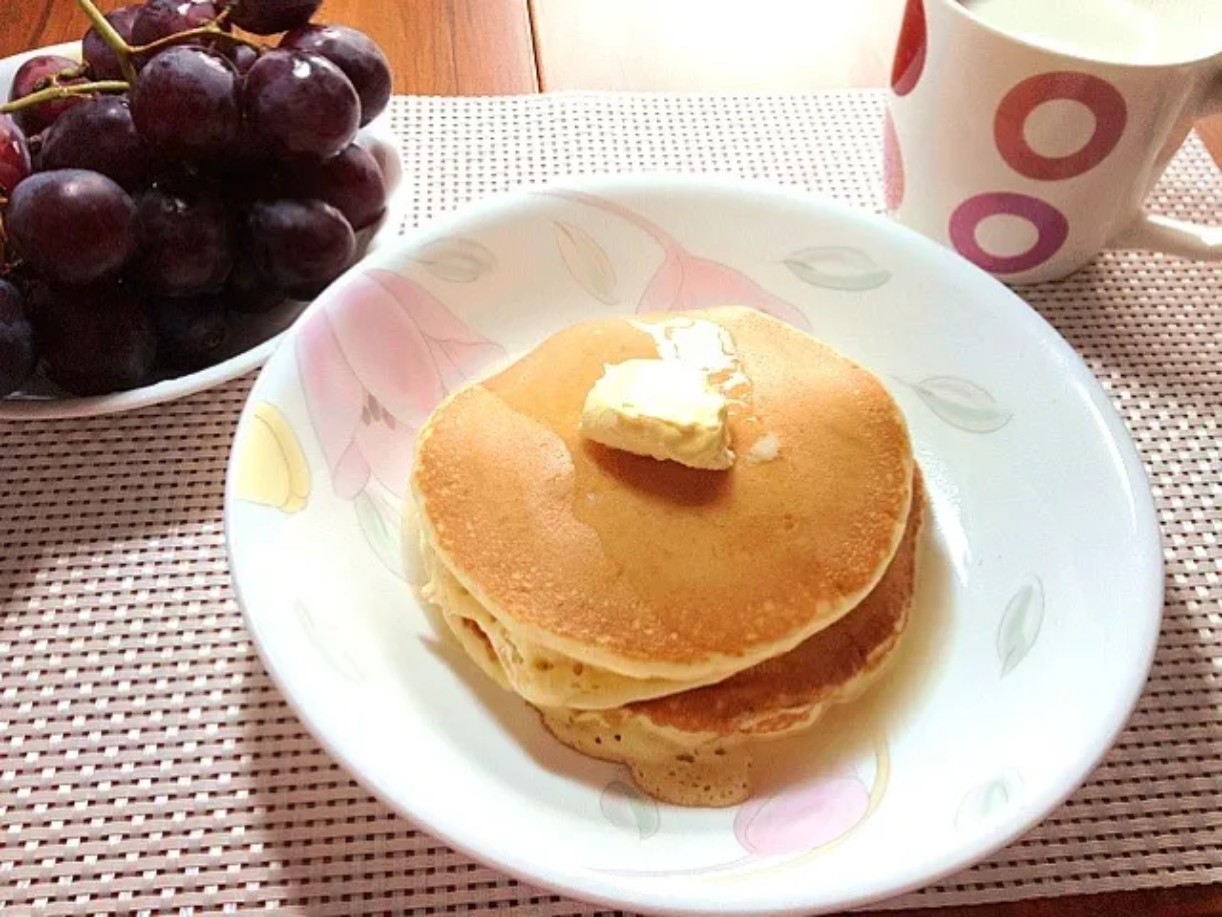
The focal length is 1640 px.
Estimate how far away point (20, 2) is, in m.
0.546
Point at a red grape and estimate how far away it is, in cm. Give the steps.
Position in the image: (92, 337)
Edges: (31, 302), (151, 369)
Span in the image = sqrt((151 - 31)^2 + (369 - 302)^2) = 137 px
Real span: about 3.2 cm
Depth = focal length * real span / span in the image = 1640 * 3.2 / 137 = 38.3 cm
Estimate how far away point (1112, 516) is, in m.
0.348
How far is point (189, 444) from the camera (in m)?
0.399
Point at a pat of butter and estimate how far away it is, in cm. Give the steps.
Position in the image: (659, 413)
Edges: (590, 392), (728, 434)
Span in the image = sqrt((728 - 590)^2 + (434 - 392)^2) = 144 px
Real span: about 3.0 cm
Depth = focal length * real span / span in the image = 1640 * 3.0 / 144 = 34.2 cm
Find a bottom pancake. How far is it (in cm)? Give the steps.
Position in the image: (751, 698)
Edges: (602, 759), (911, 606)
Span in the image = sqrt((911 - 602)^2 + (759 - 606)^2) = 345 px
Real span: about 7.0 cm
Depth = focal length * real span / span in the image = 1640 * 7.0 / 345 = 33.3 cm
